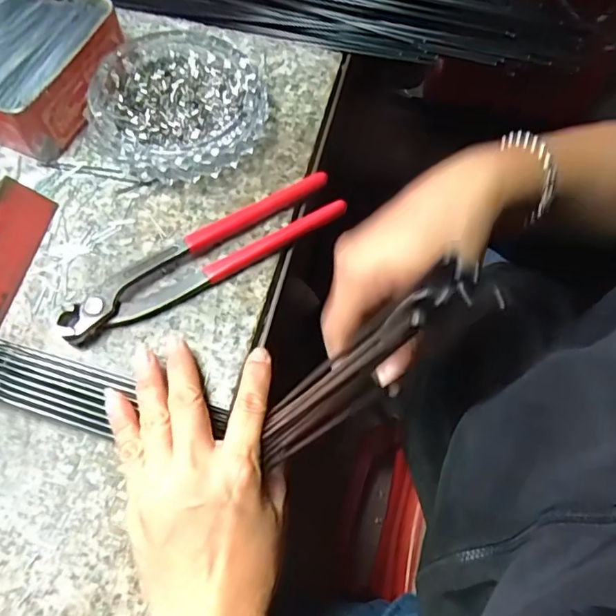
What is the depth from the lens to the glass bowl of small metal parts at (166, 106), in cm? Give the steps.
Opposite edges: (87, 106), (268, 106)
True size across the line of sight ≈ 13.2 cm
Apparent size = 268 - 87 = 181 px
Focal length ≈ 530 px
Depth = focal length · true size / apparent size = 530 · 13.2 / 181 = 38.7 cm
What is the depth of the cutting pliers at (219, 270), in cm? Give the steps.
Opposite edges: (64, 339), (341, 200)
True size across the line of sight ≈ 20.2 cm
Apparent size = √((341 - 64)² + (339 - 200)²) = 310 px
Depth = focal length · true size / apparent size = 530 · 20.2 / 310 = 34.5 cm
